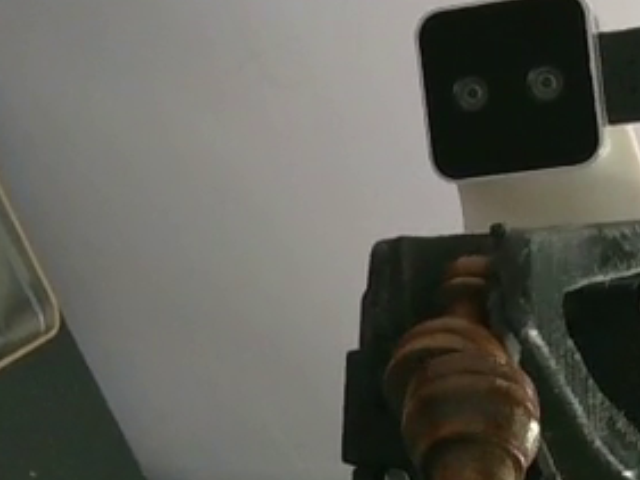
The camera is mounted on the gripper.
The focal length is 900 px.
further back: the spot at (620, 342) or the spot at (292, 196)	the spot at (292, 196)
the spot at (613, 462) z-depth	0.134 metres
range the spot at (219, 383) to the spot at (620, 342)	0.610 metres
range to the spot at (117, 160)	0.725 metres
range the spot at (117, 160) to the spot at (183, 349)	0.158 metres
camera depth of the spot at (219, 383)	0.752 metres
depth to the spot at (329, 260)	0.715 metres
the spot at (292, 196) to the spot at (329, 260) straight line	0.057 metres
